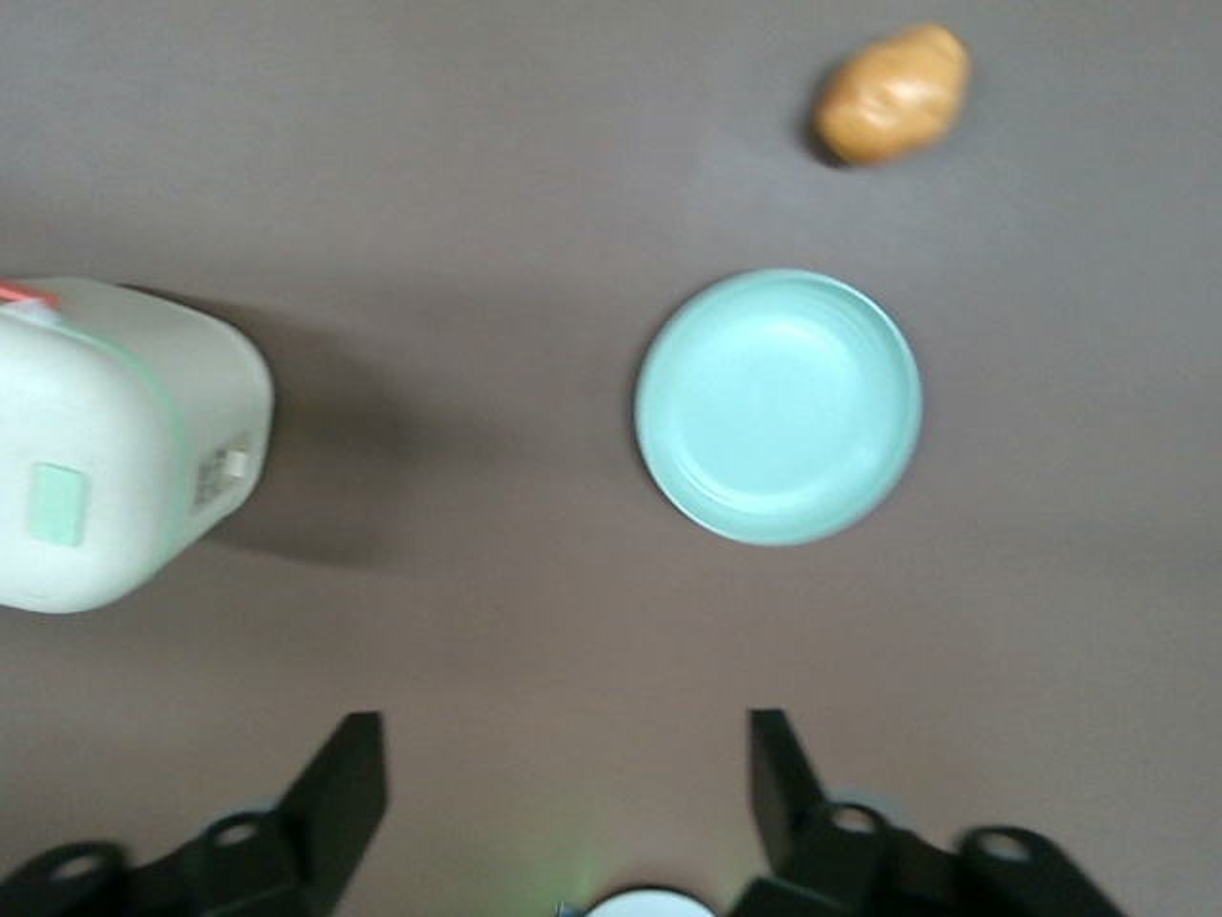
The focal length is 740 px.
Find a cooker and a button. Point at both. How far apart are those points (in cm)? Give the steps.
Cooker: pixel (113, 449), depth: about 38.0 cm
Button: pixel (56, 503), depth: about 38.2 cm
Difference in the image plane: about 4.3 cm
Depth difference = 38.2 - 38.0 = 0.2 cm
Total distance = sqrt(difference in the image plane^2 + depth difference^2) = sqrt(4.3^2 + 0.2^2) = 4.3 cm
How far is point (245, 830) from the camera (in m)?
0.100
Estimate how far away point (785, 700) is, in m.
0.622
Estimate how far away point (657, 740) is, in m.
0.634
